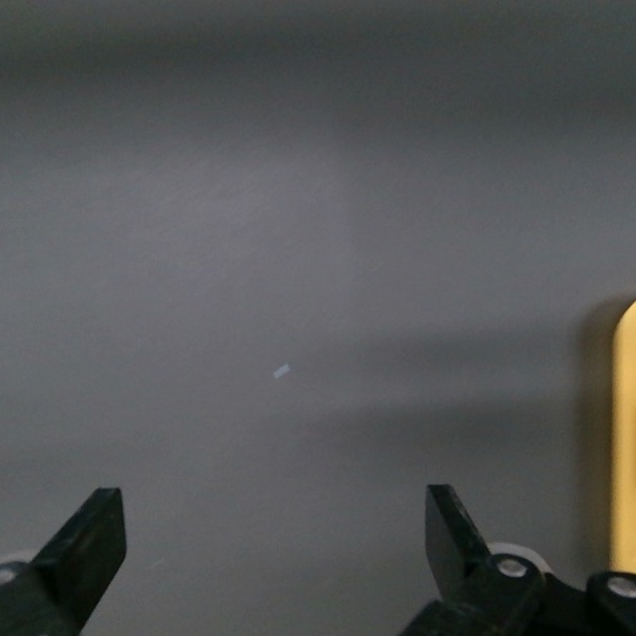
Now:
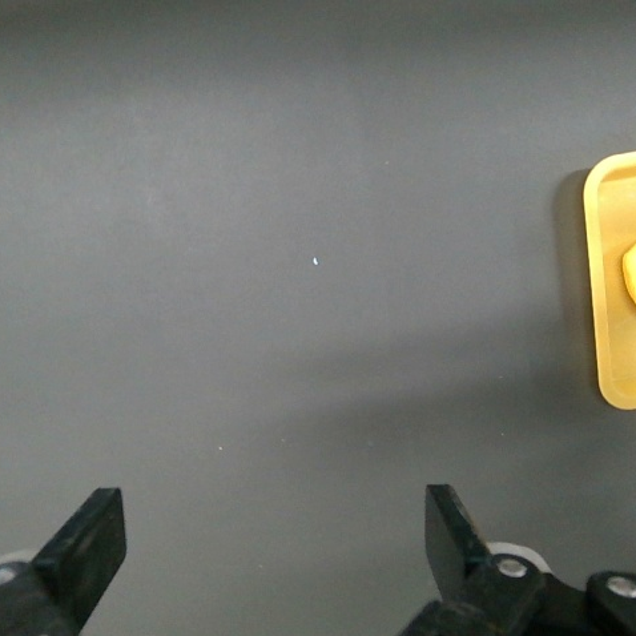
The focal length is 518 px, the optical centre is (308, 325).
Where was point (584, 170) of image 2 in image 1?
[629, 296]
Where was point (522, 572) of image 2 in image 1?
on the gripper
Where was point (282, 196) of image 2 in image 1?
[254, 294]
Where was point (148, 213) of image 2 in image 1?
[103, 298]
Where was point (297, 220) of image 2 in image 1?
[269, 323]
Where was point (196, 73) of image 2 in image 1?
[168, 149]
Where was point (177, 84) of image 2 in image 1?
[147, 159]
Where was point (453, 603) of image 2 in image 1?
on the gripper
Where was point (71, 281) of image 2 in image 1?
[16, 362]
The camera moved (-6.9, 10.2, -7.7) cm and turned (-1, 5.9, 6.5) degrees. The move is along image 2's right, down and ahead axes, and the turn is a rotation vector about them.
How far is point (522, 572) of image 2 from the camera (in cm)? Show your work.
In image 1: it moves with the camera, so can't triangulate
Depth ≈ 10.3 cm
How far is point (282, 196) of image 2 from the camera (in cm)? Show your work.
In image 1: (254, 294)
Lens distortion: small
Corrected for the turn = (254, 294) rotated by (1, -5.9, -6.5) degrees = (196, 294)
Disparity in y = 294 - 196 = 98 px
Pixels from centre = 294 - 325 = -31 px
Depth = (focal length * move down - pixels from centre * move ahead) / disparity = (518 * 10.2 - (-31) * (-7.7)) / 98 = (5283.6 - 238.7) / 98 = 5044.9 / 98 = 51.5 cm
